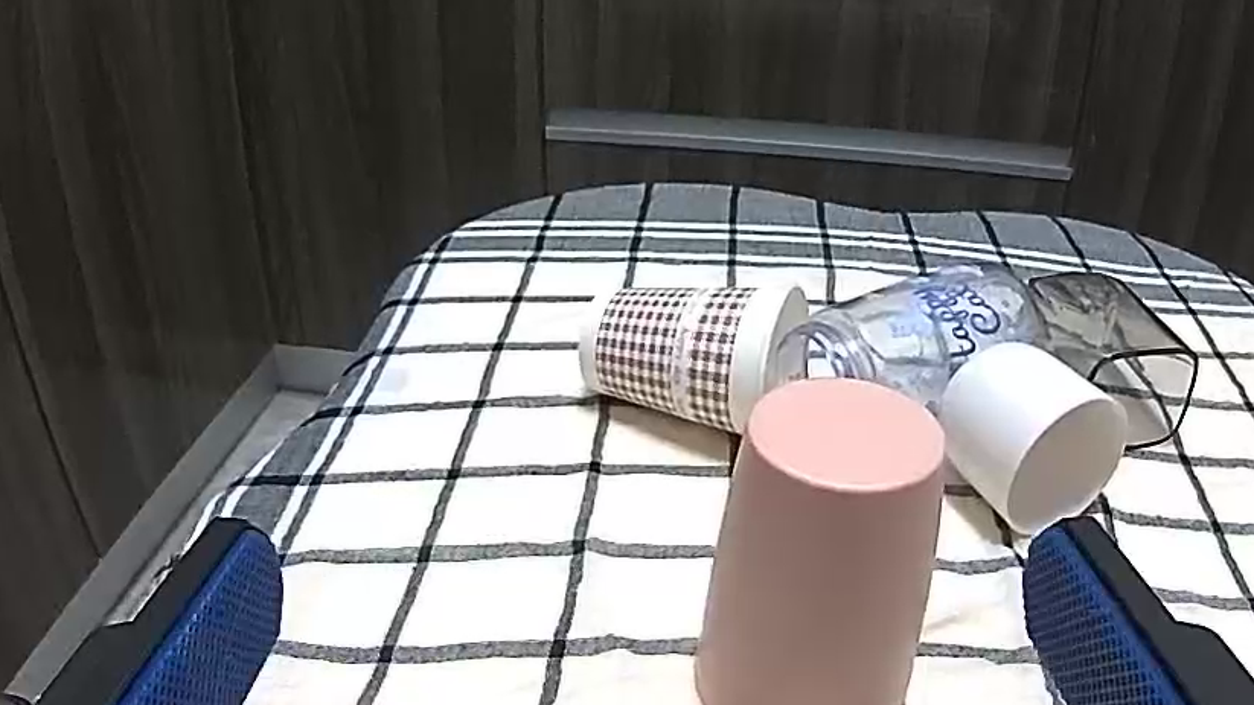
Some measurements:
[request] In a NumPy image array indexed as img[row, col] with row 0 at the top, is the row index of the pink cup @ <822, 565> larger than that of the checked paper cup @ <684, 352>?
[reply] yes
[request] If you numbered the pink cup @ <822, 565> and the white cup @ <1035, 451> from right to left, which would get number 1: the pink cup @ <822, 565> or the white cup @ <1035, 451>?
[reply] the white cup
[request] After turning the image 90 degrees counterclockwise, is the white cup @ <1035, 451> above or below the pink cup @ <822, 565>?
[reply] above
